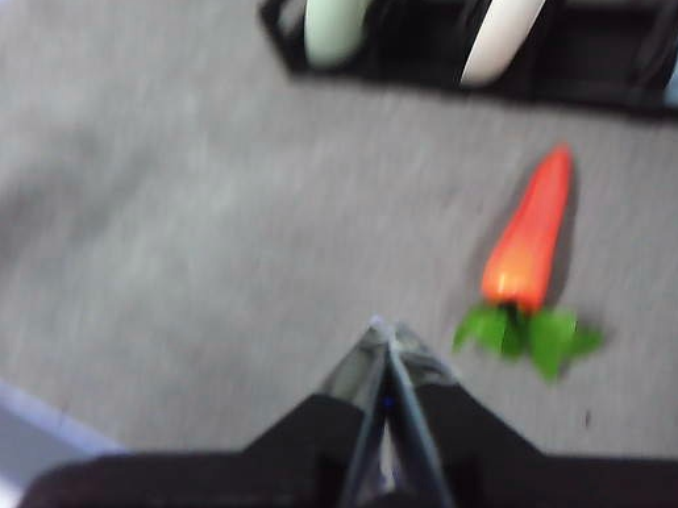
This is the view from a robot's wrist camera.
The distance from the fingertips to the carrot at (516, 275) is 233 mm.
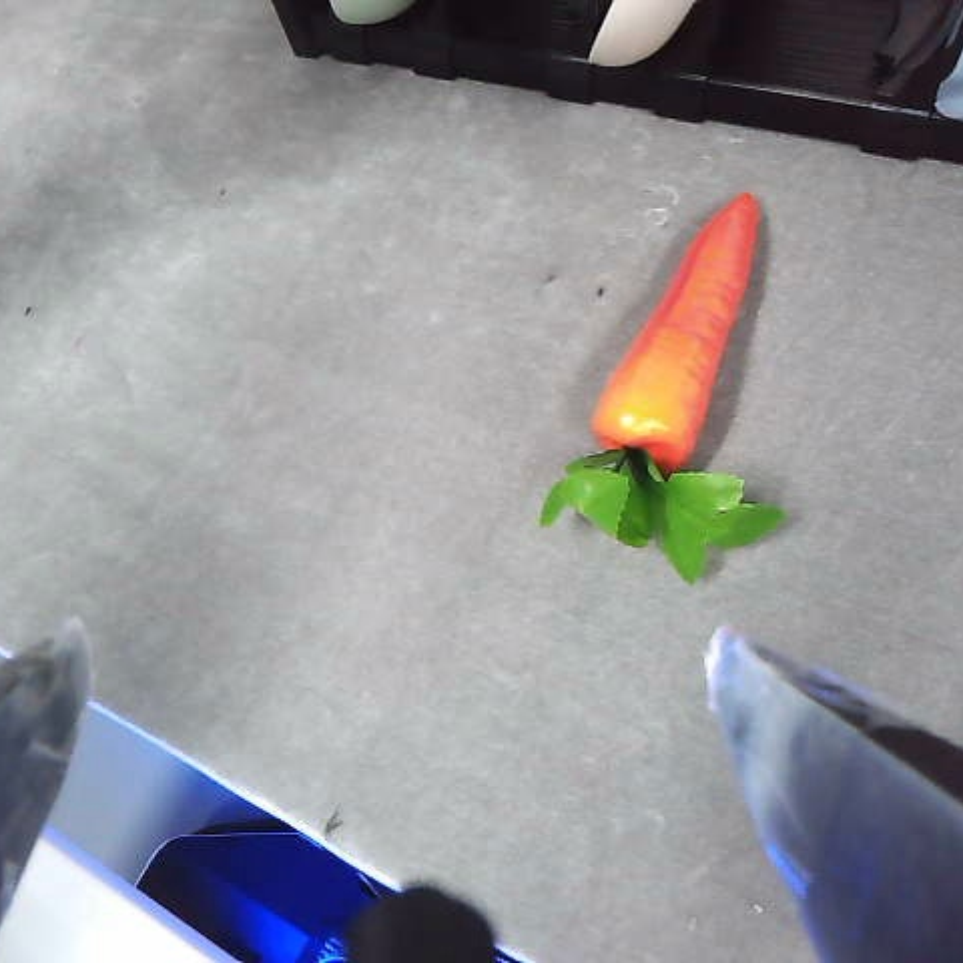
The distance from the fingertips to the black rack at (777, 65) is 398 mm.
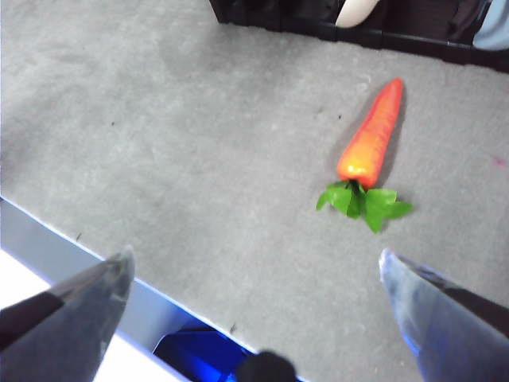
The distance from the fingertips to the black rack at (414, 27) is 400 mm.
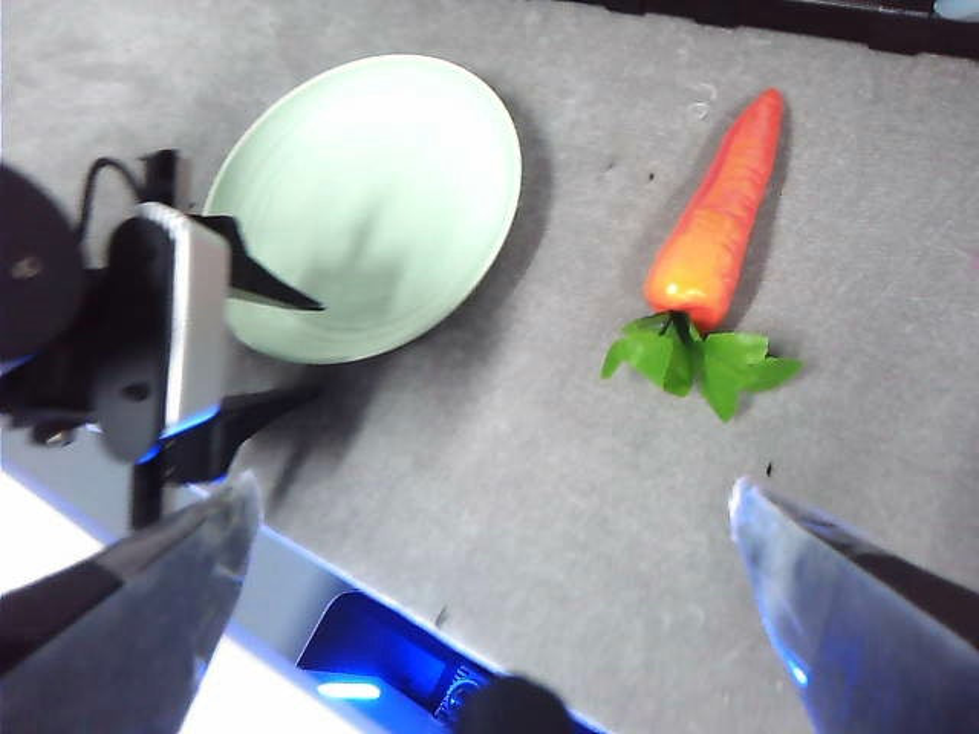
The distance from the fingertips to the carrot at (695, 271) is 206 mm.
